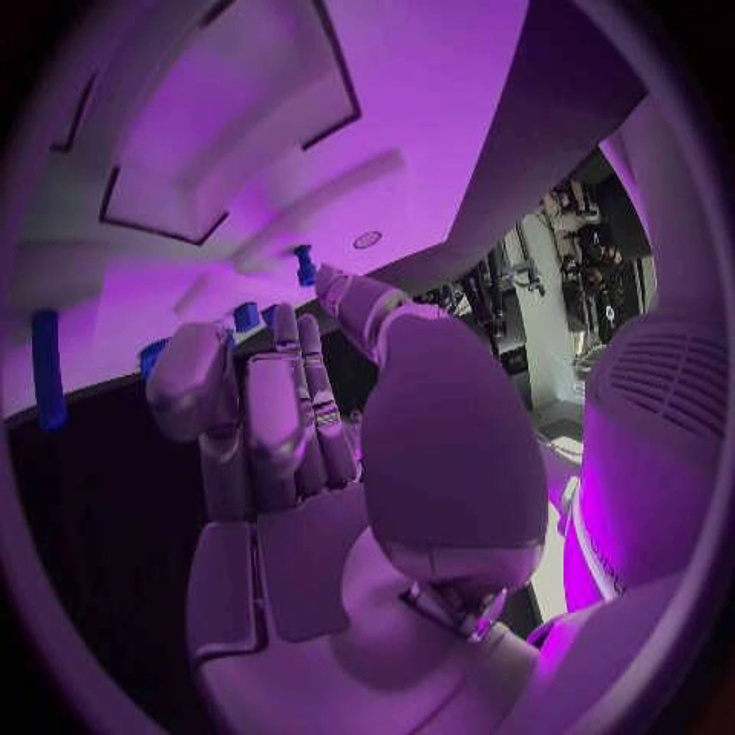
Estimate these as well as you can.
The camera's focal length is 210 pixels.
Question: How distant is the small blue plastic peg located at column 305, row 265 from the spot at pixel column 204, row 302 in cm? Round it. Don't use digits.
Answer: Nine centimetres.

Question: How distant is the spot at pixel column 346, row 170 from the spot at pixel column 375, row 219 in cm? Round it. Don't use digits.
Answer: Five centimetres.

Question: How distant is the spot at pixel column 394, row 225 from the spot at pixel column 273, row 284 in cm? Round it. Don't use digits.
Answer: Eleven centimetres.

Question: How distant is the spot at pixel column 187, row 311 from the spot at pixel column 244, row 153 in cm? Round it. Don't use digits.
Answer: Fourteen centimetres.

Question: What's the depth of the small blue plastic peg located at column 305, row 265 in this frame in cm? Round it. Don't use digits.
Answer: Twelve centimetres.

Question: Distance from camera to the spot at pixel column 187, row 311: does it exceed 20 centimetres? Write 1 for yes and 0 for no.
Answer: 0

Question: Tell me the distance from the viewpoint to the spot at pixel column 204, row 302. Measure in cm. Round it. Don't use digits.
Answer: Thirteen centimetres.

